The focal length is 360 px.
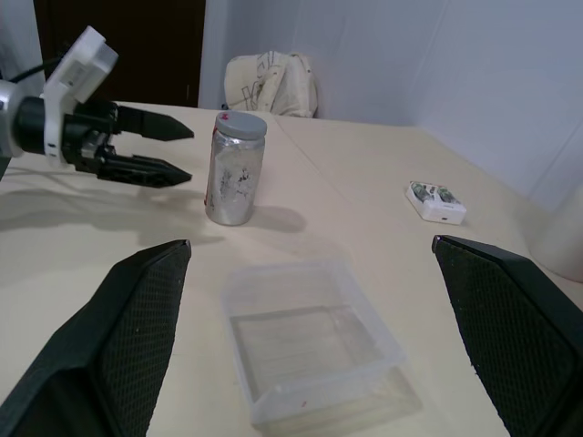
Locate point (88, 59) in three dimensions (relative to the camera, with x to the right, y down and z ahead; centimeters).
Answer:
(-14.6, -11.5, 26.1)

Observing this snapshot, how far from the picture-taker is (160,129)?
0.367 m

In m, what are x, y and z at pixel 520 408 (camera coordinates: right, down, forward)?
(0.044, 0.036, 0.067)

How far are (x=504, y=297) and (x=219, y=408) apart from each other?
0.683 feet

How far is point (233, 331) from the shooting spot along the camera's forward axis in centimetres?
27.8

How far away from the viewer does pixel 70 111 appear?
0.942ft

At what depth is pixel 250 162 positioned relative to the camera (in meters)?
0.349

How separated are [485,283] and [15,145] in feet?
1.138

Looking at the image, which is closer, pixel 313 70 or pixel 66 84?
pixel 66 84

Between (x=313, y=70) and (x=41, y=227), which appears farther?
(x=313, y=70)

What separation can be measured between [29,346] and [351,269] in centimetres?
27.4

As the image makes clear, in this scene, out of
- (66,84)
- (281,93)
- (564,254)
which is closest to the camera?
(66,84)

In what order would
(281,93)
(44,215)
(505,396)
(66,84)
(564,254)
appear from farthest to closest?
(281,93) > (564,254) > (44,215) > (66,84) > (505,396)

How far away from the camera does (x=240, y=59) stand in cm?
134.2

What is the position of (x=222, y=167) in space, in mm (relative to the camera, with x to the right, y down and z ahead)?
(-62, -47, 347)

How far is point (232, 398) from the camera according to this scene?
9.26 inches

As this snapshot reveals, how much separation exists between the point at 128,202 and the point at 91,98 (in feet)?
0.384

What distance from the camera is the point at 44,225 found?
33.4 cm

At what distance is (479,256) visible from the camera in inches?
3.22

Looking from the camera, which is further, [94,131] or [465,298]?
[94,131]

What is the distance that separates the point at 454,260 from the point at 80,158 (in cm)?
30.1

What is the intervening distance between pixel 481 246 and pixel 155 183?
0.285 m

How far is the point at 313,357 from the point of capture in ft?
0.897
